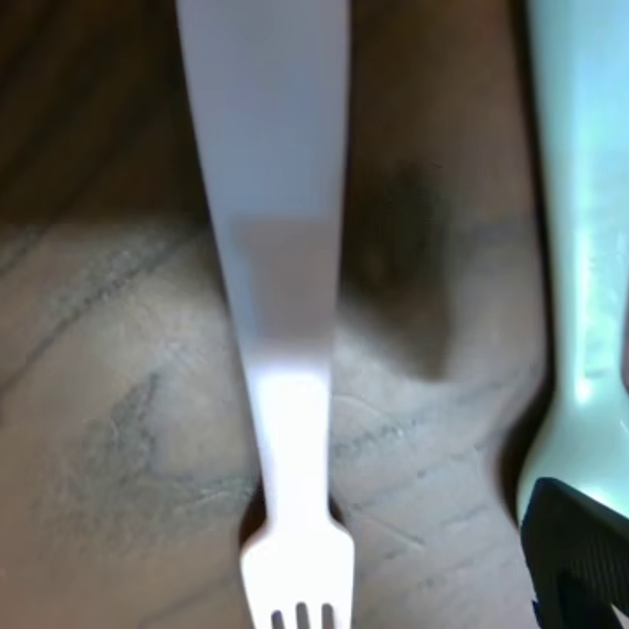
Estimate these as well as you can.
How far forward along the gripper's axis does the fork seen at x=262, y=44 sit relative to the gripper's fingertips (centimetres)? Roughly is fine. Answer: 1 centimetre
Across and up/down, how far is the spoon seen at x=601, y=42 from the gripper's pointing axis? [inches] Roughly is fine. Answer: 2 inches to the right / 3 inches up
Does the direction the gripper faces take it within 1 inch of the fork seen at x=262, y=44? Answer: no
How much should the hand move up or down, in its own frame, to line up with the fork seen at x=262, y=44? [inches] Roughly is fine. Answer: 3 inches up
